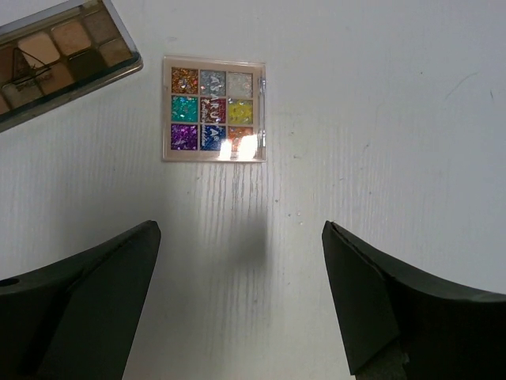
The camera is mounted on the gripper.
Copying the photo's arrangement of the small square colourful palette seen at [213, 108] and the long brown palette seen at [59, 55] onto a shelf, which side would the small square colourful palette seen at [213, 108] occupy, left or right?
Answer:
right
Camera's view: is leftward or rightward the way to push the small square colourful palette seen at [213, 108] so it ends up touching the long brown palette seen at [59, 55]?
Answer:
leftward
